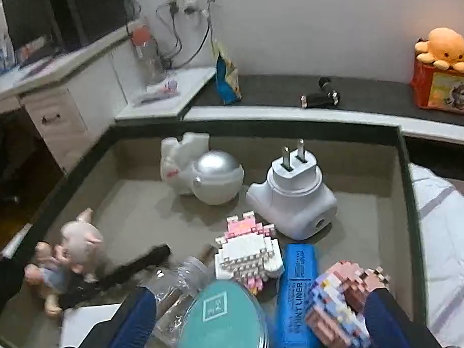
One person says the white-and-silver astronaut toy is left of the white plug adapter in the camera view; another says right. Which word did the correct person use: left or right? Left.
On the horizontal interval spanning the centers of the white plug adapter and the white-and-silver astronaut toy, which end, right or left, is the white plug adapter at? Right.
